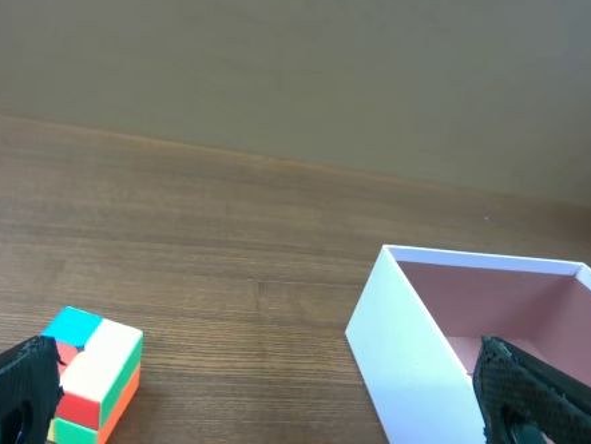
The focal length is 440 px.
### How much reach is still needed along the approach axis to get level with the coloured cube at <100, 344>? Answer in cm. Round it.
The coloured cube at <100, 344> is 11 centimetres ahead.

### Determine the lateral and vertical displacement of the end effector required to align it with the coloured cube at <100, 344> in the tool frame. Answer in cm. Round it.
Go 9 centimetres left and 10 centimetres down.

